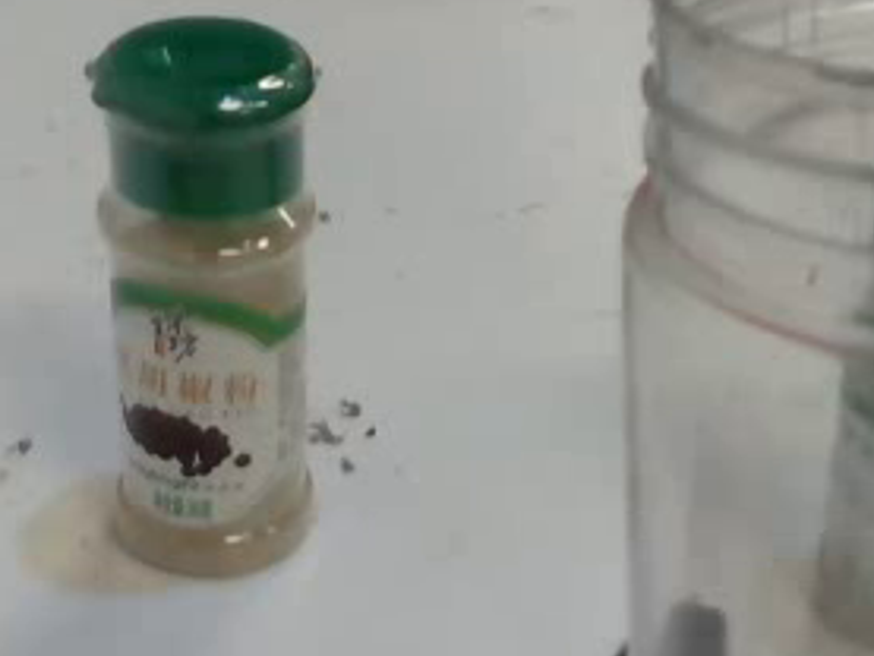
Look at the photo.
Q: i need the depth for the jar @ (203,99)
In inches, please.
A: Roughly 12.4 in.
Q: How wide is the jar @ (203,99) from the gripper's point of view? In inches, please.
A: Roughly 1.3 in.
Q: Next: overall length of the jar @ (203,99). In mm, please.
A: Roughly 106 mm.
